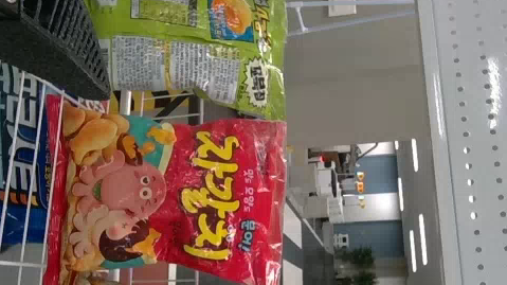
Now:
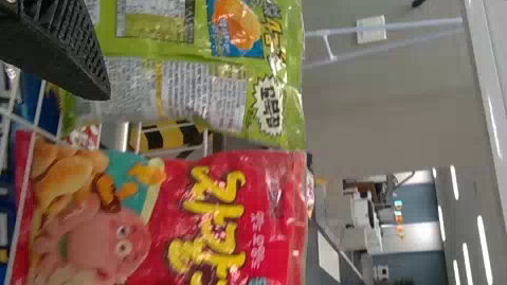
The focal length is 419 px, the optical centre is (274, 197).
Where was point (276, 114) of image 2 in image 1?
[262, 90]
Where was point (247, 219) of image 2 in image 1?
[240, 174]
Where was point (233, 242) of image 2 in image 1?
[230, 191]
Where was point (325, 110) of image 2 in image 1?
[295, 81]
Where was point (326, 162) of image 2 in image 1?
[297, 130]
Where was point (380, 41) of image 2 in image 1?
[350, 16]
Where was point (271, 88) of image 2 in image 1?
[259, 67]
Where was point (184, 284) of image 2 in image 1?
[193, 222]
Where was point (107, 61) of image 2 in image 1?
[123, 39]
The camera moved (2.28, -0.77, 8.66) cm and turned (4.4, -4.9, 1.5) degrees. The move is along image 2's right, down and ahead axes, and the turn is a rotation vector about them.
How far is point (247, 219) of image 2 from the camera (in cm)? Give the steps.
Same point in image 1: (240, 174)
Lens distortion: small
Without the rotation = (240, 174) rotated by (-4.4, 4.9, -1.5) degrees = (276, 207)
Shift in x = 276 - 247 = 29 px
Pixels from centre = 276 - 274 = 2 px
Depth = (focal length * move right - pixels from centre * move ahead) / shift = (419 * 2.28 - 2 * 8.66) / 29 = (955.32 - 17.32) / 29 = 938 / 29 = 32.3 cm
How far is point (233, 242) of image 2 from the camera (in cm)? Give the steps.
Same point in image 1: (230, 191)
Lens distortion: small
Without the rotation = (230, 191) rotated by (-4.4, 4.9, -1.5) degrees = (266, 224)
Shift in x = 266 - 233 = 33 px
Pixels from centre = 266 - 274 = -8 px
Depth = (focal length * move right - pixels from centre * move ahead) / shift = (419 * 2.28 - (-8) * 8.66) / 33 = (955.32 - (-69.28)) / 33 = 1024.6 / 33 = 31.0 cm
